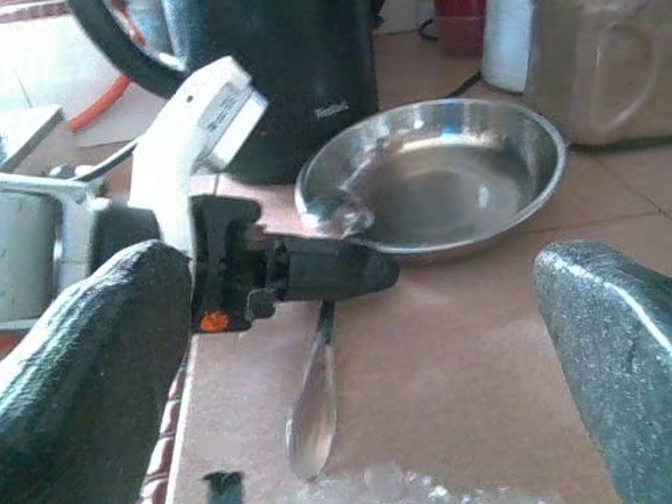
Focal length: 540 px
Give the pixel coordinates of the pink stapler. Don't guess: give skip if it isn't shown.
skip
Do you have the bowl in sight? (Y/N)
Y.
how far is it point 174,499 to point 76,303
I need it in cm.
16.4 cm.
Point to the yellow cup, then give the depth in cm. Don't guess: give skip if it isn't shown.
skip
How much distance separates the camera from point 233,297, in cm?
23.1 cm.
